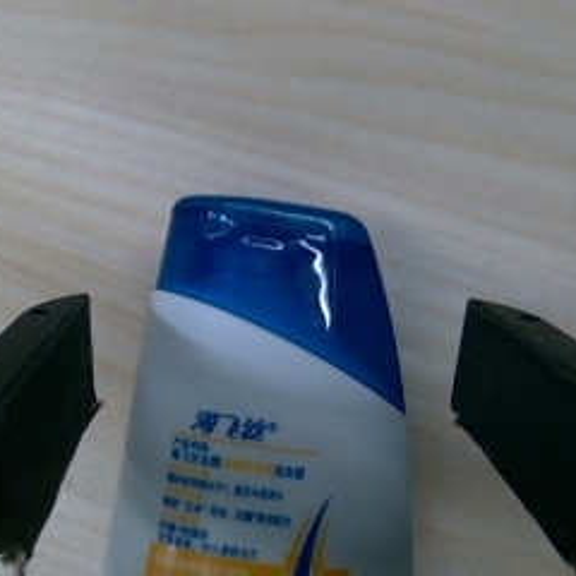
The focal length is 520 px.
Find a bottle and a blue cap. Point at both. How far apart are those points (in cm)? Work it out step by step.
Bottle: at (262, 490), depth: about 8.9 cm
Blue cap: at (267, 258), depth: about 9.8 cm
Difference across the image: about 4.0 cm
Depth difference = 9.8 - 8.9 = 0.9 cm
Total distance = sqrt(difference across the image^2 + depth difference^2) = sqrt(4.0^2 + 0.9^2) = 4.1 cm
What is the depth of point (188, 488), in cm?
9.0
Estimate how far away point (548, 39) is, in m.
0.139
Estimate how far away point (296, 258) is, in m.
0.098
